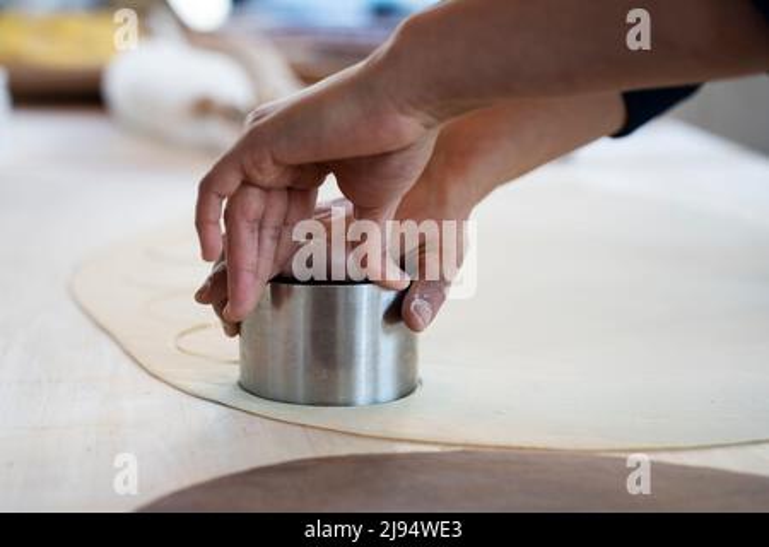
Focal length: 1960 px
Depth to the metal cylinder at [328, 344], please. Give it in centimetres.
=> 108.3 cm
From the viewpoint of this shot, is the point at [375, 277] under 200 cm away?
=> yes
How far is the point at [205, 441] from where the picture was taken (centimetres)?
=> 105.4 cm
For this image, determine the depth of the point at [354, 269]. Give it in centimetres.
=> 108.7 cm
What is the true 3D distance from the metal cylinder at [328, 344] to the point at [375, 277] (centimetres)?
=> 4.5 cm
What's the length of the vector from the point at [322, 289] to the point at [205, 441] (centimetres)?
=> 10.5 cm
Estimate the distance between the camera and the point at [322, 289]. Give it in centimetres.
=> 107.8 cm
